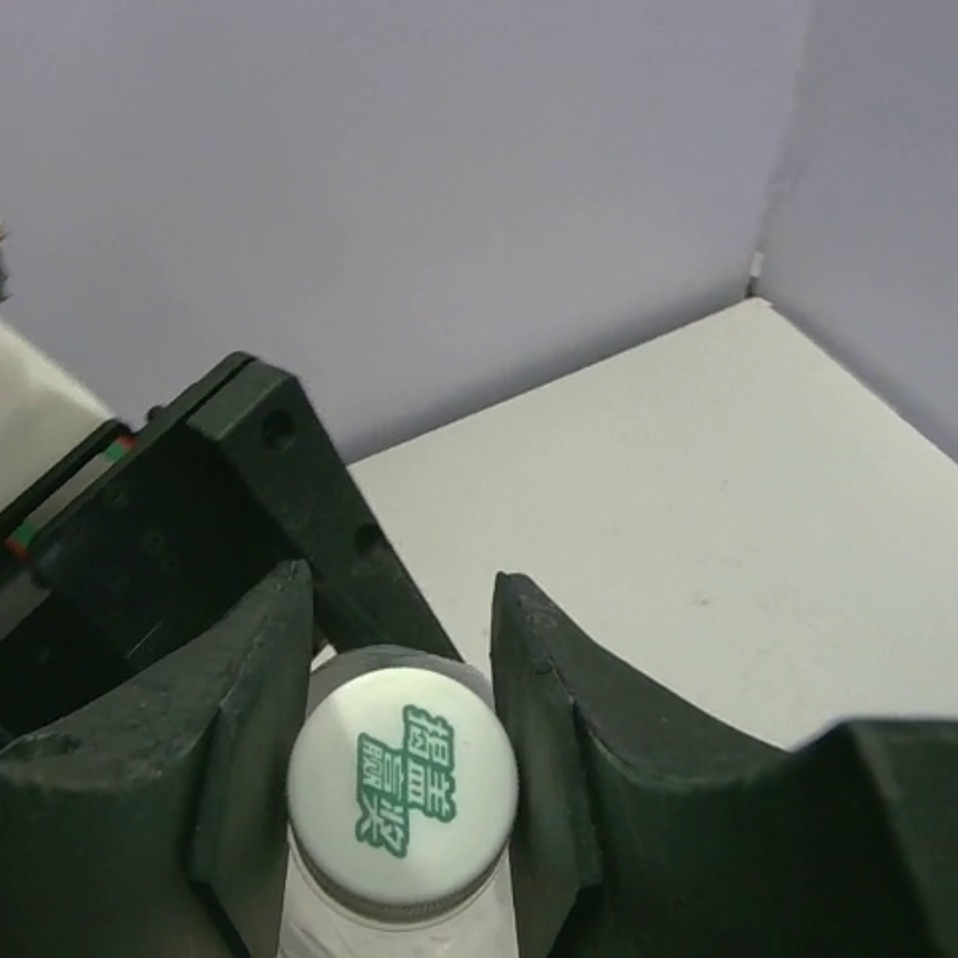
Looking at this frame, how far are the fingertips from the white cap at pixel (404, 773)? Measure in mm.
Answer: 48 mm
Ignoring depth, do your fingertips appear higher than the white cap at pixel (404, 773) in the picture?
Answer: yes
